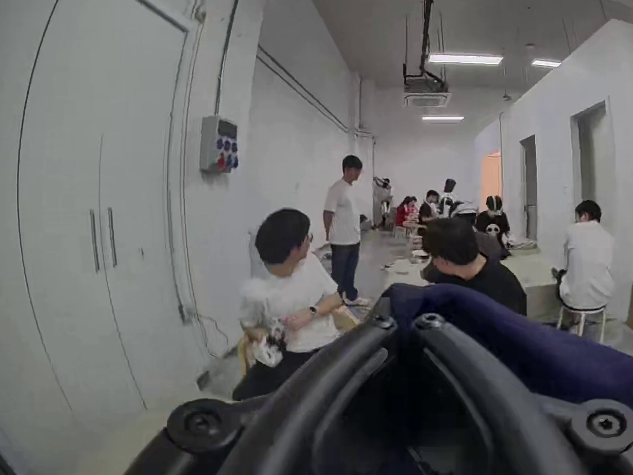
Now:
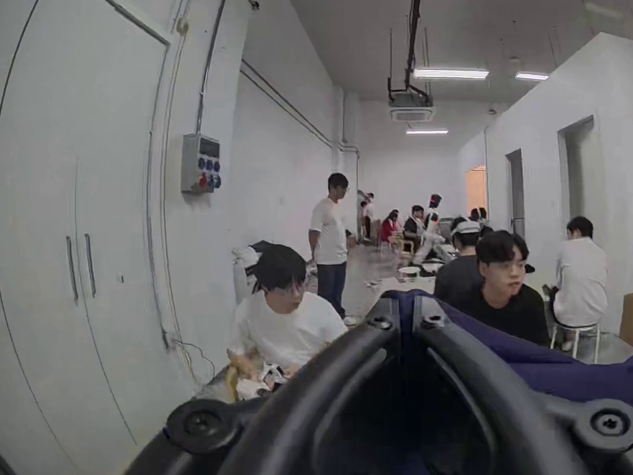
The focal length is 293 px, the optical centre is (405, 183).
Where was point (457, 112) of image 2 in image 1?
[472, 98]
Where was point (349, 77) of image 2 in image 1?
[365, 63]
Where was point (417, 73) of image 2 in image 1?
[432, 59]
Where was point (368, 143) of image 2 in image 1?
[384, 128]
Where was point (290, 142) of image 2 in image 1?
[306, 127]
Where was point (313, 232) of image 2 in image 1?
[328, 213]
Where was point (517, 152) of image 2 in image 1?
[531, 138]
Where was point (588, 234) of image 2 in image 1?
[596, 218]
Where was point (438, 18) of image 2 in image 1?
[452, 4]
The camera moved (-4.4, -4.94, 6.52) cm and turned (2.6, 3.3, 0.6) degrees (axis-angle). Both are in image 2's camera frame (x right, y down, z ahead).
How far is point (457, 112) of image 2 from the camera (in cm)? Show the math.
In image 1: (472, 98)
Lens distortion: small
With the camera's turn undone = (472, 98) rotated by (-2.6, -3.3, -0.6) degrees = (453, 113)
Shift in x = 453 - 457 = -4 px, too small to triangulate
Depth by eye: about 920.3 cm
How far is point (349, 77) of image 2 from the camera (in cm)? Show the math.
In image 1: (365, 63)
Lens distortion: too large to triangulate
Depth by eye: about 871.1 cm
